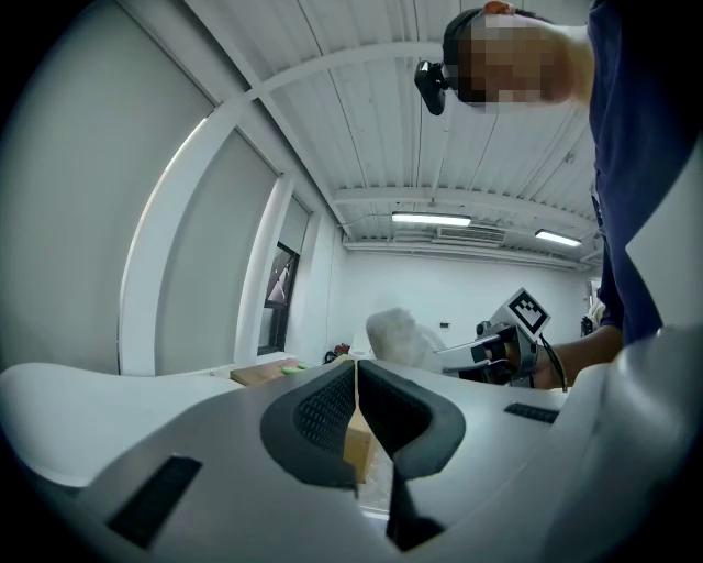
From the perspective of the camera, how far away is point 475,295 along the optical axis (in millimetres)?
2922

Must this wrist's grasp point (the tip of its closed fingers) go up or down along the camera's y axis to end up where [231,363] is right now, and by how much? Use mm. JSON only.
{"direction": "down", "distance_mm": 696}

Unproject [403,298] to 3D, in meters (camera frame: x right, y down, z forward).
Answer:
(0.972, 0.339, 3.221)

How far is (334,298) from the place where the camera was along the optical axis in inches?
121.52

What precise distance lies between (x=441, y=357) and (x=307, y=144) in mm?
2089

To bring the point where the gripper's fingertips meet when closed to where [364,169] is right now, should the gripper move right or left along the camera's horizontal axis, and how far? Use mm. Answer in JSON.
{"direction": "right", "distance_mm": 108}

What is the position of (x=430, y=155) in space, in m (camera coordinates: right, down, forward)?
(0.822, -1.379, 1.472)

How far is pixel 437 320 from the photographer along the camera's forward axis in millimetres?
2994

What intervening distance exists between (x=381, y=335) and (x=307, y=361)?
2.463 m

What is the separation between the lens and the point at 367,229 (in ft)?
10.957

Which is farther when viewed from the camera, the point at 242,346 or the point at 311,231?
the point at 311,231

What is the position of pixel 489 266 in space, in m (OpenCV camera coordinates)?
(2.854, -0.316, 2.962)

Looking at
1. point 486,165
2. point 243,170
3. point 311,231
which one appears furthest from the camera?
point 311,231

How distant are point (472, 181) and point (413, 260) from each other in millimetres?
1894

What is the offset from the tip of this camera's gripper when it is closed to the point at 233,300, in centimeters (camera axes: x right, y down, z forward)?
(-107.7, 11.6, 116.1)

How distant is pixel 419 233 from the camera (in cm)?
302.6

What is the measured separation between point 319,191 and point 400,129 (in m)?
1.378

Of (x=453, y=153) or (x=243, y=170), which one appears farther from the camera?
(x=453, y=153)

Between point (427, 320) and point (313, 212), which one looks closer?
point (313, 212)

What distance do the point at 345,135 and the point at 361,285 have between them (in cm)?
260.0

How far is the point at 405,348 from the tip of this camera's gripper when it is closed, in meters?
0.072

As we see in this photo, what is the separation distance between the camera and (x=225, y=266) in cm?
117.3

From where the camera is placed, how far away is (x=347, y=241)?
3.345m

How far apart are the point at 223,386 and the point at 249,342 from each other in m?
0.524

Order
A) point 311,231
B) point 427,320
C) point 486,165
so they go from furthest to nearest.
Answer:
point 427,320, point 311,231, point 486,165

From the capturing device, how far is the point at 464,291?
2.988m

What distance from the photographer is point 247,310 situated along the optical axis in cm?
135.1
